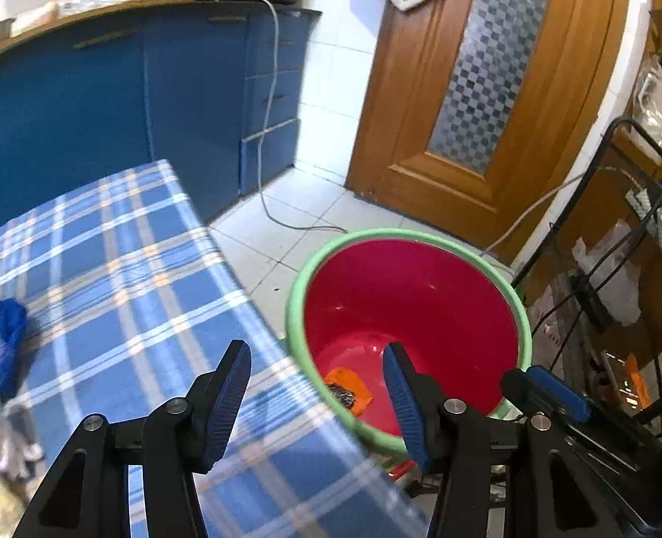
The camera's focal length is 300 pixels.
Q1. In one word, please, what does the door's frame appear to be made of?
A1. Wood

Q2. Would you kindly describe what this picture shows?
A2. A robot's black grippers are seen in a room with blue cabinets, a table under a checked cloth, a large round tub holding an orange item, a closed door and a cluttered rack on the right.

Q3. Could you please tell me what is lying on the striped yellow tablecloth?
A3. The tablecloth is actually blue and white with a checked pattern, and a bunched-up blue item lies at its left edge.

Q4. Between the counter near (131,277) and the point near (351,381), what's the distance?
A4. 35.7 cm

